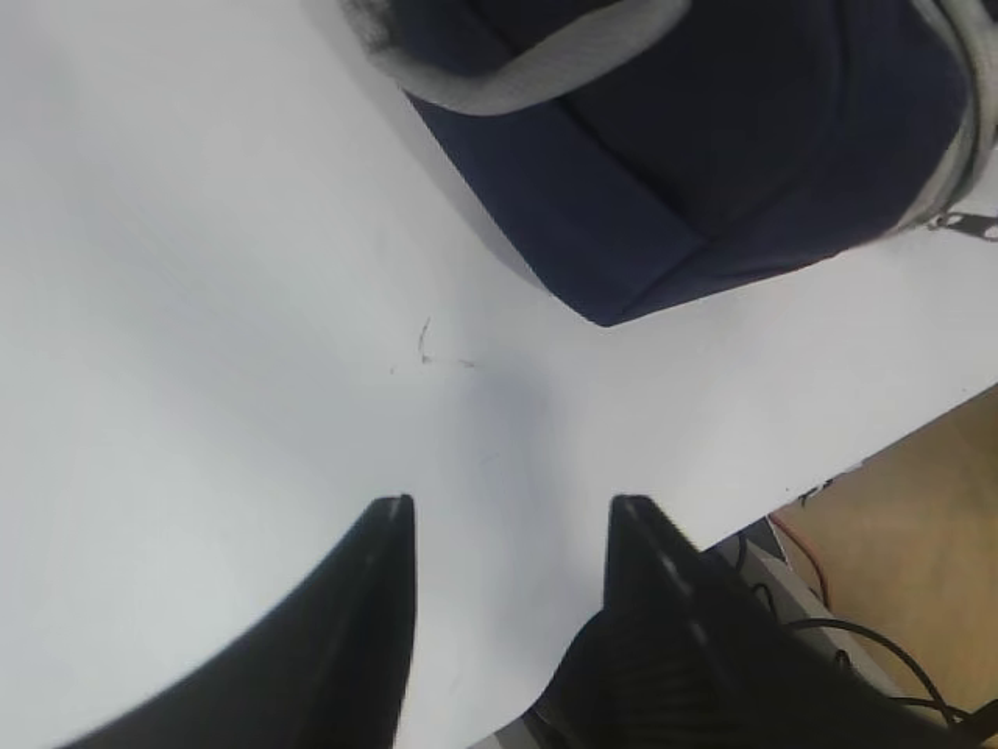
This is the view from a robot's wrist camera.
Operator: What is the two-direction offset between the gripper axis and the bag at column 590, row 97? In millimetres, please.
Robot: right by 23 and up by 61
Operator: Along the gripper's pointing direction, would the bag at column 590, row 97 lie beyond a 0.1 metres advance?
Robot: Yep
